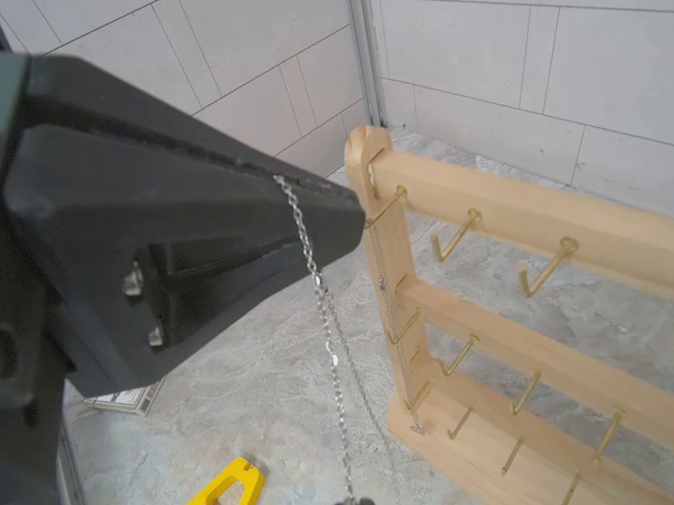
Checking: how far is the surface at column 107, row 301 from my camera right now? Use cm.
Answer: 8.3 centimetres
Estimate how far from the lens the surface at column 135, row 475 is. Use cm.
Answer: 42.7 centimetres
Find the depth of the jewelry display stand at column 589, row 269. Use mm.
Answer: 147 millimetres
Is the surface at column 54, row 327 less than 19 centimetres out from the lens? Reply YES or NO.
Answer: YES
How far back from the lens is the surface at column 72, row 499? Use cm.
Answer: 42.1 centimetres
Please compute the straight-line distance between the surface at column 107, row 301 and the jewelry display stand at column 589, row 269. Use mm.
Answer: 161 millimetres
